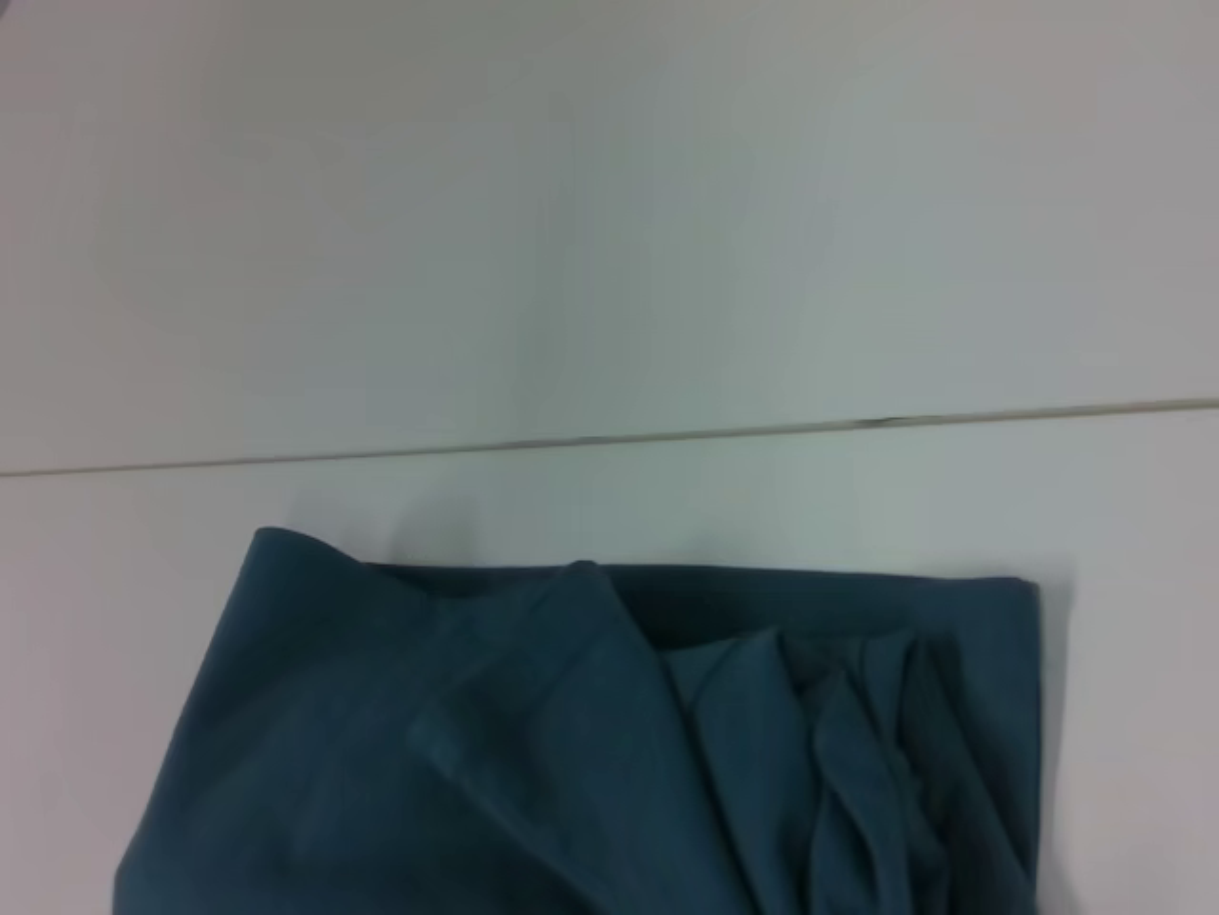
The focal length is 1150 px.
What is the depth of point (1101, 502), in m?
0.342
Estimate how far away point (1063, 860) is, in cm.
30.0
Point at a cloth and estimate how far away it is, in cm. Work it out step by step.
Location: (578, 738)
Edge pixels: (179, 722), (1039, 722)
Apparent size = 1039 − 179 = 860 px
Physical size ≈ 25.0 cm
Distance from the camera = focal length × physical size / apparent size = 1150 × 25.0 / 860 = 33.4 cm
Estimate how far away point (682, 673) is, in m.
0.317
